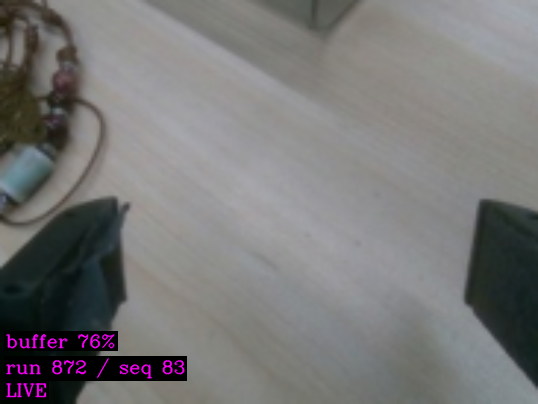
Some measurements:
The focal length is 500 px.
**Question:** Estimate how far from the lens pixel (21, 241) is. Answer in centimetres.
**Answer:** 14.0 centimeters

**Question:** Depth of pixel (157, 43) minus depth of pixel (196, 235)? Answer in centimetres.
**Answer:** 2.8 centimeters

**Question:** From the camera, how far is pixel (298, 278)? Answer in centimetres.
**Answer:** 13.2 centimeters

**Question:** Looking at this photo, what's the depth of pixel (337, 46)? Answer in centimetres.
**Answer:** 16.2 centimeters

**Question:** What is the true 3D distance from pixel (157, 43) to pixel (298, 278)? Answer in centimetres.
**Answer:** 9.4 centimeters

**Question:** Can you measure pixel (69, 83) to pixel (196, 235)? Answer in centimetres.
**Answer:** 6.8 centimeters

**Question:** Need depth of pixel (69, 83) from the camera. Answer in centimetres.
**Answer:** 15.7 centimeters

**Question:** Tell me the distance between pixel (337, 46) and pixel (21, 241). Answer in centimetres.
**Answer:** 11.5 centimeters

